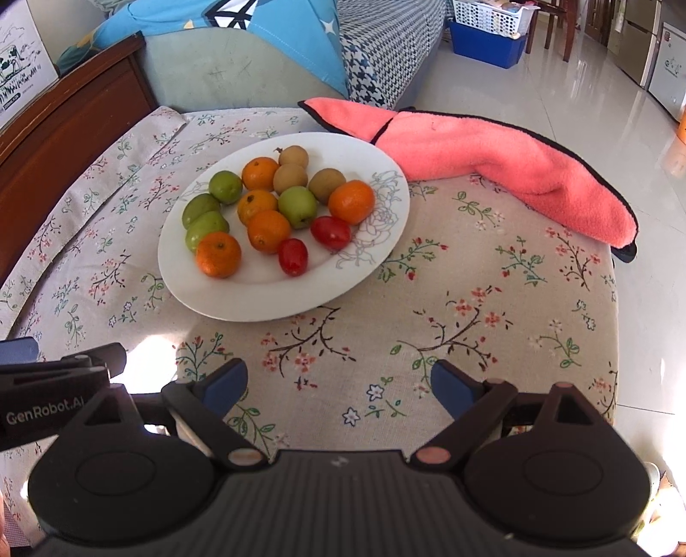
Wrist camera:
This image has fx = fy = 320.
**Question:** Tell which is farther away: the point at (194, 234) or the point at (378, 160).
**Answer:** The point at (378, 160)

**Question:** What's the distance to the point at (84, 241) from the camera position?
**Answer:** 28.6 centimeters

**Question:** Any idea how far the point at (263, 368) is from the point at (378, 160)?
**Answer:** 18.6 centimeters

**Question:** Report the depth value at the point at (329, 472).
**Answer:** 5.2 centimeters

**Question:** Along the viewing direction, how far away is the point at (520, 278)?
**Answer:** 19.6 centimeters

